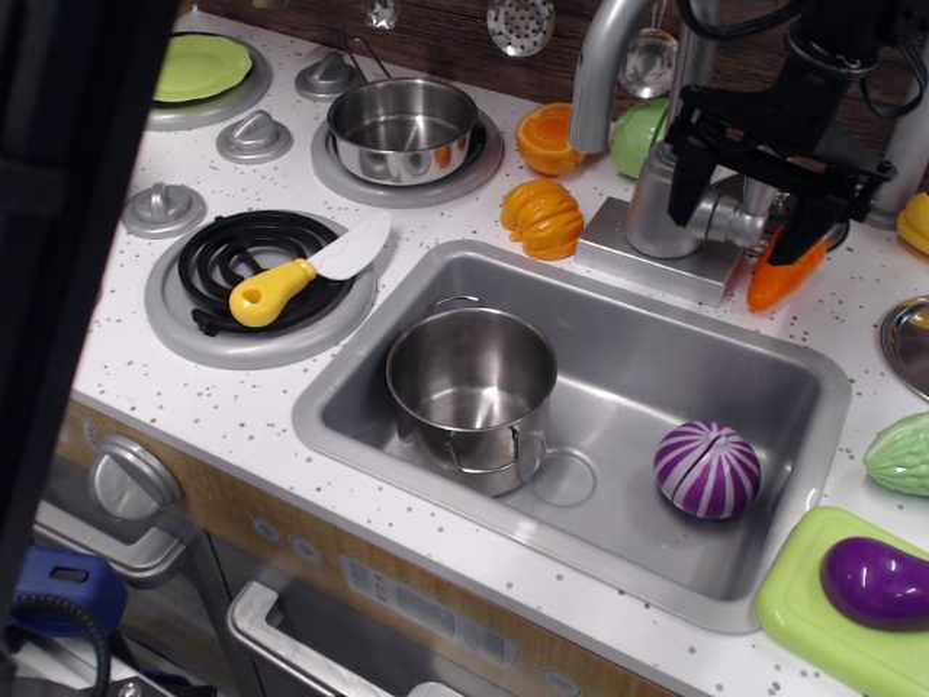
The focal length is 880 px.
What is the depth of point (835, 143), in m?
0.407
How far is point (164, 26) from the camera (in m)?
0.139
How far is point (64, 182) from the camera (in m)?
0.141
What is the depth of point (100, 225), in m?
0.149
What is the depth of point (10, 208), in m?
0.137
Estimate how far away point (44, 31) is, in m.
0.126
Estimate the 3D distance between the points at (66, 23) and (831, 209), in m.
0.363
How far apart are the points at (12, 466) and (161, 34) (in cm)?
8.3
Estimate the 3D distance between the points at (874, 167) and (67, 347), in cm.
36.2
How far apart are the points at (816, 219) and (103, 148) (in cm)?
35.6
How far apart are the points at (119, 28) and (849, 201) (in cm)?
35.6
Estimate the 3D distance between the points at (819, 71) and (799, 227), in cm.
8.3
